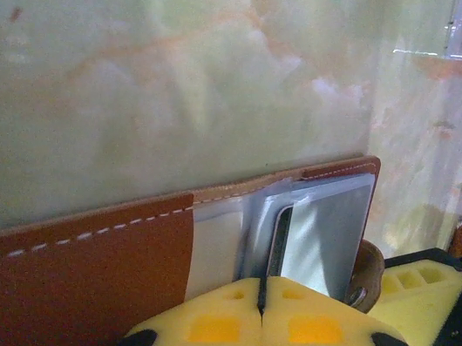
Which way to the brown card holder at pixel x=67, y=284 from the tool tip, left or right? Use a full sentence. The brown card holder at pixel x=67, y=284 lies to the gripper's left.
